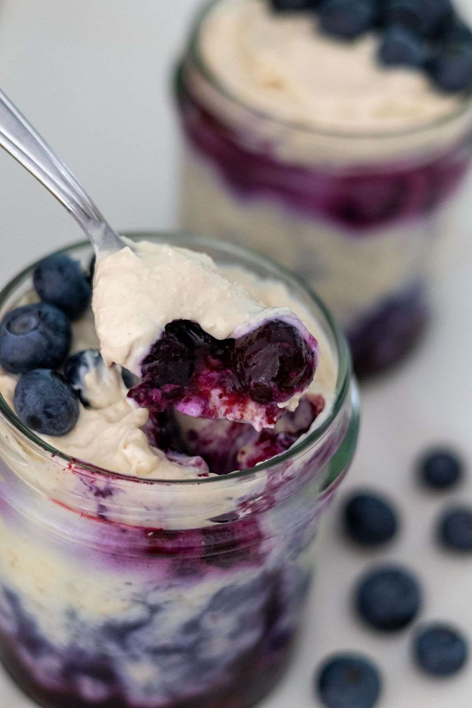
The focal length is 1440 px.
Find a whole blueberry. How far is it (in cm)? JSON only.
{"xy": [388, 598], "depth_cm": 32.8}
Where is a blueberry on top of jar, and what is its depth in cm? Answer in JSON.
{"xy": [63, 284], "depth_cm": 27.9}
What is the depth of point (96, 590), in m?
0.265
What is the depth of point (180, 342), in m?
0.257
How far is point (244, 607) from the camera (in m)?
0.274
